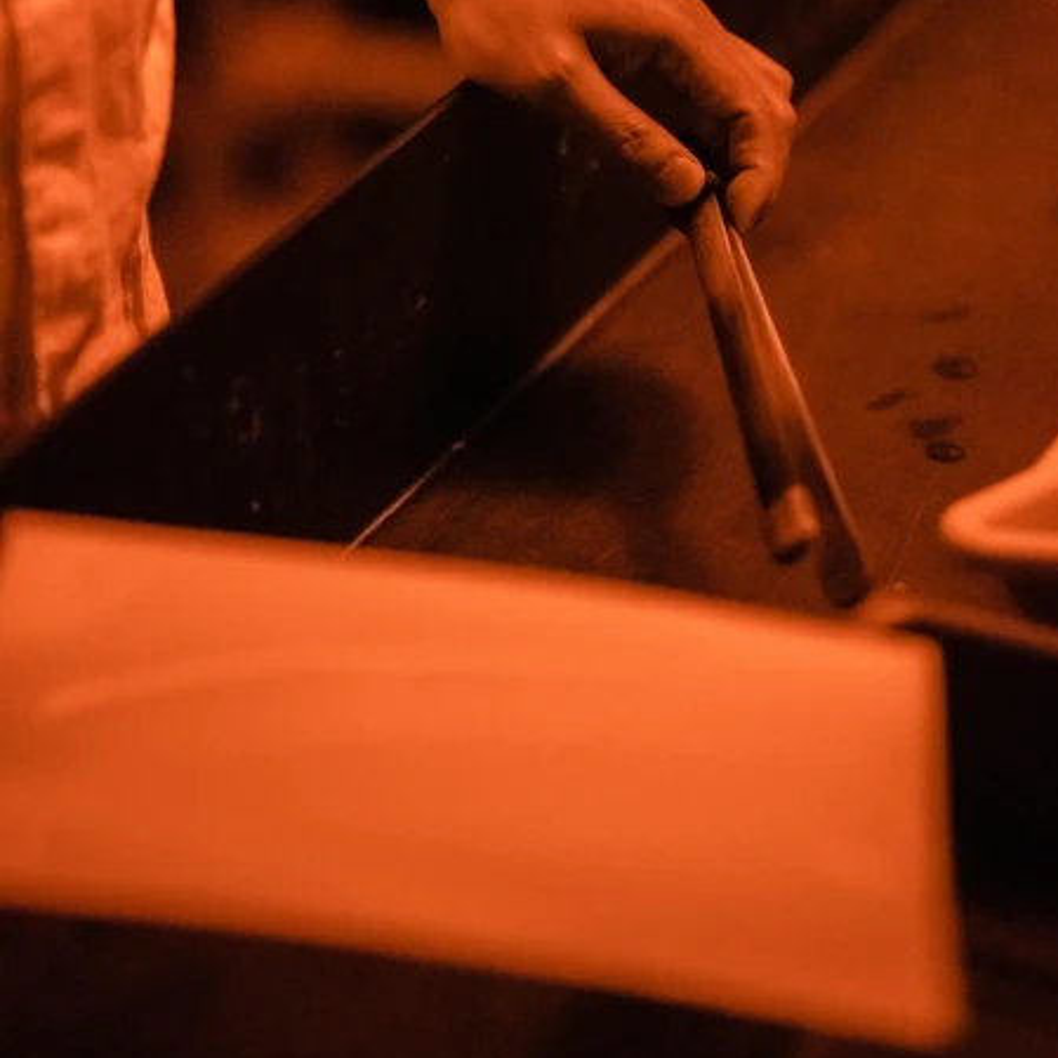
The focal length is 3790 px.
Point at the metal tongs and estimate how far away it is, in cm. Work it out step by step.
Position in the image: (771, 408)
Endpoints: (696, 201), (842, 602)
Span in the image = sqrt((842 - 696)^2 + (602 - 201)^2) = 427 px
True span ≈ 16.0 cm
Depth = focal length * true span / span in the image = 3790 * 16.0 / 427 = 142.0 cm
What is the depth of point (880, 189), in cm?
175.6
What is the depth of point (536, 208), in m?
1.620
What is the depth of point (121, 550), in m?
1.263
